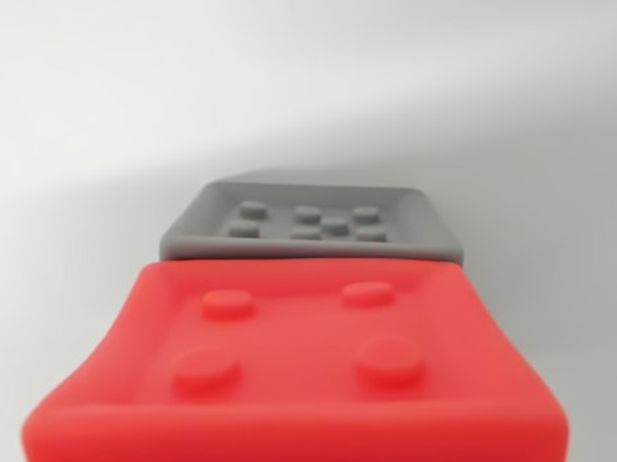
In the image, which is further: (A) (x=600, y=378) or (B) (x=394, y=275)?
(A) (x=600, y=378)

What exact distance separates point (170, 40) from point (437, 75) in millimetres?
63

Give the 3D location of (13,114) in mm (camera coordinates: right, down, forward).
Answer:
(-70, -28, 161)

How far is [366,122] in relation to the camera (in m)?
0.160

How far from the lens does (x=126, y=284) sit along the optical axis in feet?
0.562

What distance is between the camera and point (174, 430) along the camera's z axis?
0.067 metres

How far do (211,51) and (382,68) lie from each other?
0.132 feet

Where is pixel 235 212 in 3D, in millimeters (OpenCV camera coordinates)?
(-15, -4, 138)

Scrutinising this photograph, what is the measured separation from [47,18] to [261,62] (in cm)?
5.0

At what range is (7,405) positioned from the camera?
0.591 ft

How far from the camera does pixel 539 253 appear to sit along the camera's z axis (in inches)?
6.59

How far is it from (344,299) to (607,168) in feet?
0.326

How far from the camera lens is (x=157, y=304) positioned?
0.304 feet

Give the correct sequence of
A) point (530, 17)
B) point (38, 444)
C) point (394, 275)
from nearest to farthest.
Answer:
1. point (38, 444)
2. point (394, 275)
3. point (530, 17)

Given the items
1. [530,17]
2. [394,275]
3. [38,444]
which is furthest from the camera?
[530,17]

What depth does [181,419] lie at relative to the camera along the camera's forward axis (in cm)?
6.7

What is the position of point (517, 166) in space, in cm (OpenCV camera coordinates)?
(5.1, -1.6, 16.2)

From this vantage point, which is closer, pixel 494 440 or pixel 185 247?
pixel 494 440

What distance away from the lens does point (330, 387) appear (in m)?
0.072

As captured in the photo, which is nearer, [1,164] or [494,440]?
[494,440]

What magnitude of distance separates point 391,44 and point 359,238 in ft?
0.184

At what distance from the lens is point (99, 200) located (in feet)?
0.544

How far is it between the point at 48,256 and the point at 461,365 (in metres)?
0.126
